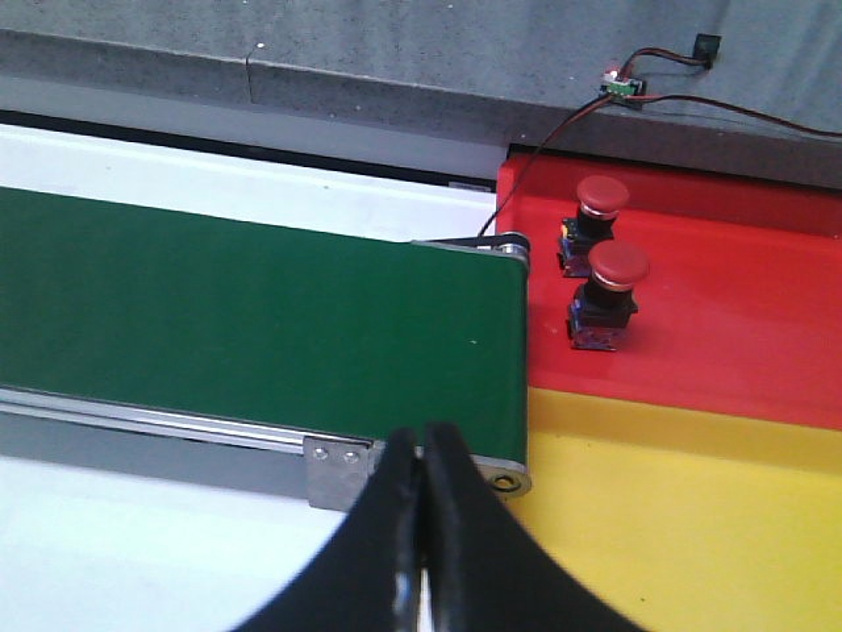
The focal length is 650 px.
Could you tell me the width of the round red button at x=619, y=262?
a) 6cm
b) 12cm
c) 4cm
c)
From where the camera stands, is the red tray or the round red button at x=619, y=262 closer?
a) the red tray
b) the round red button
b)
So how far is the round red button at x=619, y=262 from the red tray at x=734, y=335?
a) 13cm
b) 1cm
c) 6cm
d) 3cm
a)
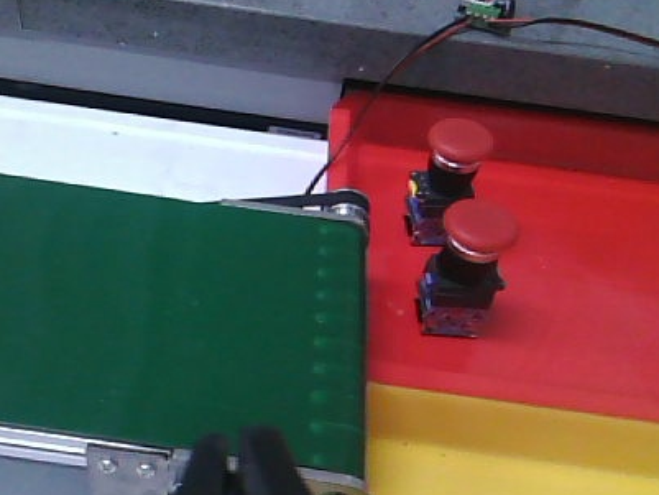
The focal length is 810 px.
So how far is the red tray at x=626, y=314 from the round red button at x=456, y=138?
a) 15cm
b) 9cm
a)
